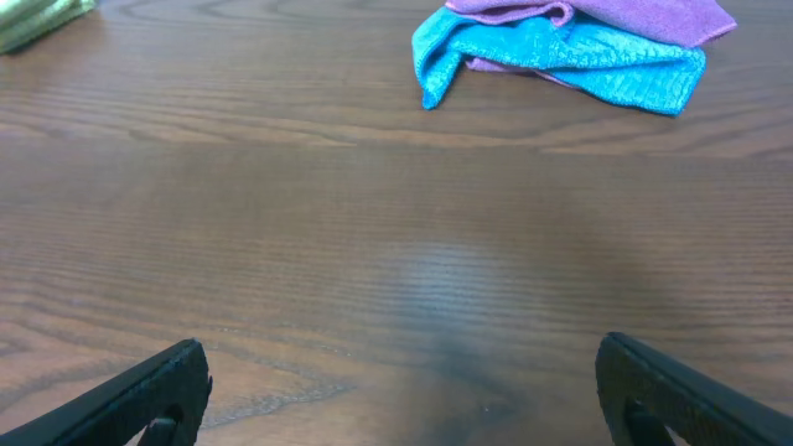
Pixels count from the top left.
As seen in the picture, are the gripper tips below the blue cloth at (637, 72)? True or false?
True.
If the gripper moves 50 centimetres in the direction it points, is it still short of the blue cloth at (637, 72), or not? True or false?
false
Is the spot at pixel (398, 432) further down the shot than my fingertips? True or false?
True.
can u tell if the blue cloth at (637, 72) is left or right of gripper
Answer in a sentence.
To line up with the blue cloth at (637, 72), the gripper must shift right.
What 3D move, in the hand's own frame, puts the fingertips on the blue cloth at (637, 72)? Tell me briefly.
Shift 19.5 centimetres right, 4.7 centimetres up and 27.1 centimetres forward.
